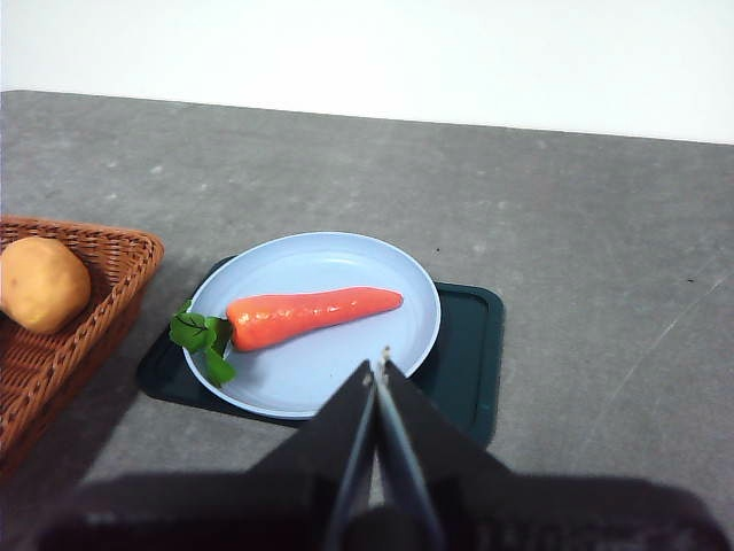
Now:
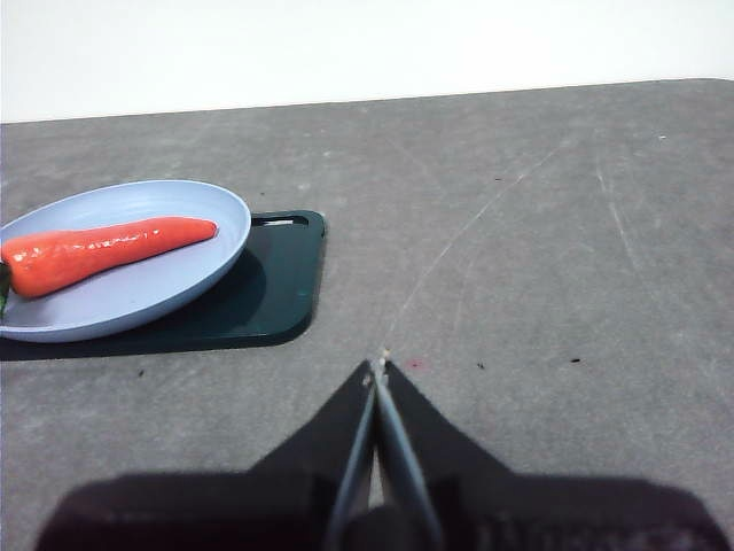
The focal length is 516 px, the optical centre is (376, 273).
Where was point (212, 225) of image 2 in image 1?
[400, 298]
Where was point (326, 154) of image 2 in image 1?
[501, 205]
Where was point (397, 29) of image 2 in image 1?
[597, 63]
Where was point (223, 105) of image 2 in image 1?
[396, 115]
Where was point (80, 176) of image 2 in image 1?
[269, 191]
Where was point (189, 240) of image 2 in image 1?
[378, 310]
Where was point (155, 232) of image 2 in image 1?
[353, 304]
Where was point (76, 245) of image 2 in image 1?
[287, 311]
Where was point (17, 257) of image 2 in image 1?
[241, 320]
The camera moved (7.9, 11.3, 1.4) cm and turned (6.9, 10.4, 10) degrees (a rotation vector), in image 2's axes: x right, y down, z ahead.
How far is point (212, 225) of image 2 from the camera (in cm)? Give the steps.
Match in image 1: (400, 298)
Lens distortion: small
Without the rotation = (400, 298) rotated by (-6.9, -10.4, -10) degrees = (316, 365)
Parallax in y = 365 − 225 = 140 px
Pixels from centre = 365 − 273 = 92 px
Depth = (focal length × move down − pixels from centre × move ahead) / parallax = (516 × 11.3 − 92 × 1.4) / 140 = (5830.8 − 128.8) / 140 = 5702 / 140 = 40.7 cm
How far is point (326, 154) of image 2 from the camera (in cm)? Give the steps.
Match in image 1: (501, 205)
Lens distortion: small
Without the rotation = (501, 205) rotated by (-6.9, -10.4, -10) degrees = (397, 256)
Parallax in y = 256 − 154 = 102 px
Pixels from centre = 256 − 273 = -17 px
Depth = (focal length × move down − pixels from centre × move ahead) / parallax = (516 × 11.3 − (-17) × 1.4) / 102 = (5830.8 − (-23.8)) / 102 = 5854.6 / 102 = 57.4 cm
